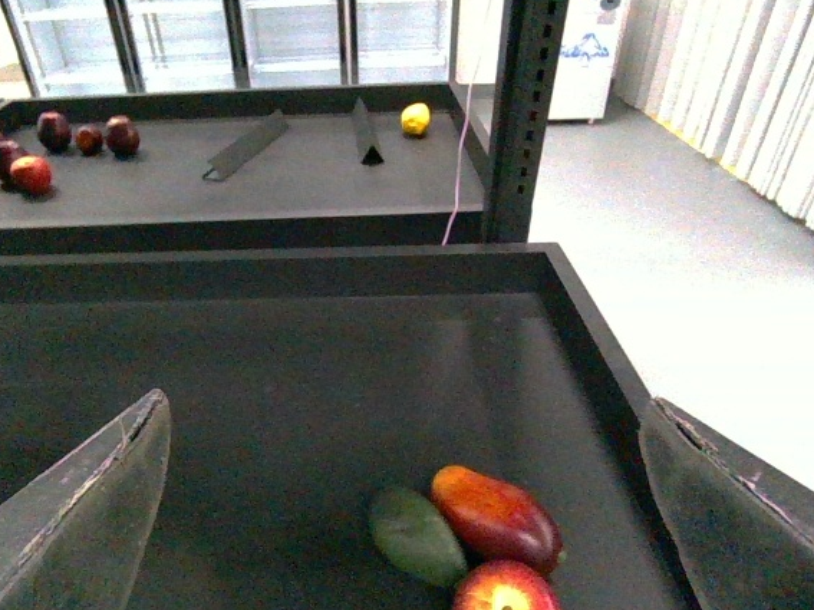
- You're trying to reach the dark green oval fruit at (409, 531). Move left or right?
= right
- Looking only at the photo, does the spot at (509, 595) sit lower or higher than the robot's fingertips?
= Lower.
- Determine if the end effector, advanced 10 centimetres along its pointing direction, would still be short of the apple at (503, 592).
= Yes.
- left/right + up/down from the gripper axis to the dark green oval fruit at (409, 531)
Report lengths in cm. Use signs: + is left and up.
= -3.5, -35.4
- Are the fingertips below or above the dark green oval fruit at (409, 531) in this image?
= Above.
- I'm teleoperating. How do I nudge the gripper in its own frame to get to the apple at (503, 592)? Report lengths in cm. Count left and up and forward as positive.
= -9.8, -33.2, 17.3
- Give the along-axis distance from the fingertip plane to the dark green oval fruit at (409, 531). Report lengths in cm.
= 24.0
